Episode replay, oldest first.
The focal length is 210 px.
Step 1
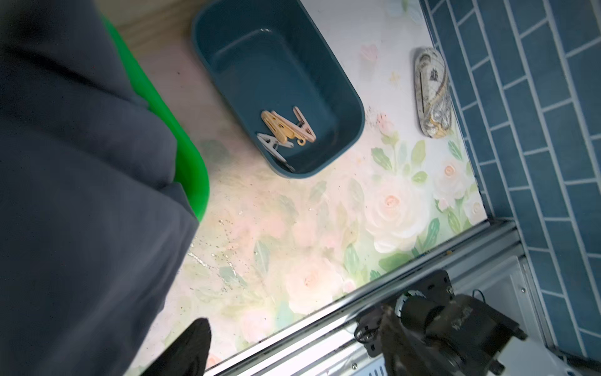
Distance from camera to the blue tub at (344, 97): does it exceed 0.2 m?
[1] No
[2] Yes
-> [2]
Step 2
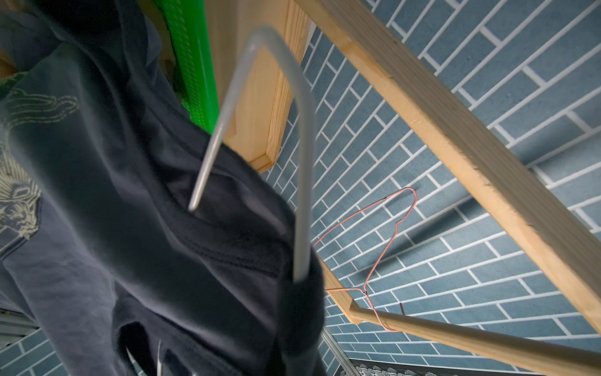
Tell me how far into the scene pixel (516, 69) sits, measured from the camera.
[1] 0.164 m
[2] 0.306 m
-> [2]
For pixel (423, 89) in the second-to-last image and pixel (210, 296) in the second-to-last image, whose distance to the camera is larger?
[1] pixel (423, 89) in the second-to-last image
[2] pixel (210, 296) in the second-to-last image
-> [1]
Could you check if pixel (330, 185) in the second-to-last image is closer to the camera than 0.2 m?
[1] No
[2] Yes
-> [1]
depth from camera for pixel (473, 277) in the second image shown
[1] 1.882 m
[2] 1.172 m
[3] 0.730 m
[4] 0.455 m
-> [4]
